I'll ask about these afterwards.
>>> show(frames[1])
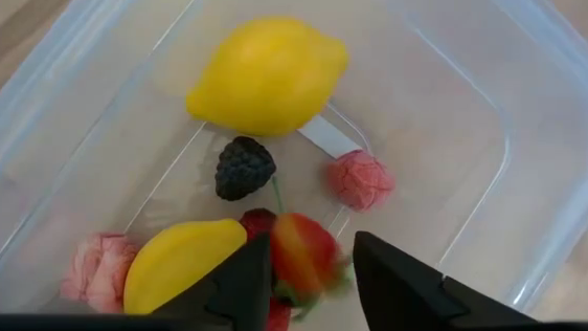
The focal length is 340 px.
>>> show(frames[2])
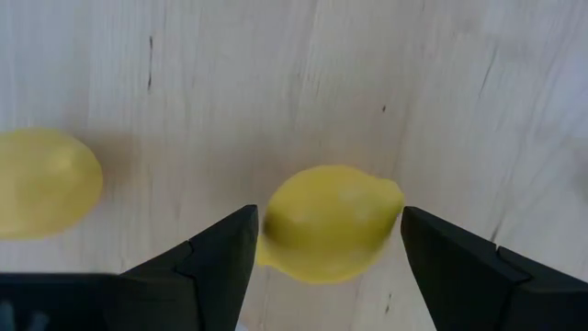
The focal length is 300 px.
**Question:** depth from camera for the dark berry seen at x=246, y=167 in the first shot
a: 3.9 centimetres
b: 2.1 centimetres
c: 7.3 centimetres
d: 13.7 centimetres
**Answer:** d

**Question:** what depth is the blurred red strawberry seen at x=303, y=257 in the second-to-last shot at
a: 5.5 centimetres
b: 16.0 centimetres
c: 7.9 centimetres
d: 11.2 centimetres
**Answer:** d

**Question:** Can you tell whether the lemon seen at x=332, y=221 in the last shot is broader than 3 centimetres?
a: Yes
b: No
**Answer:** a

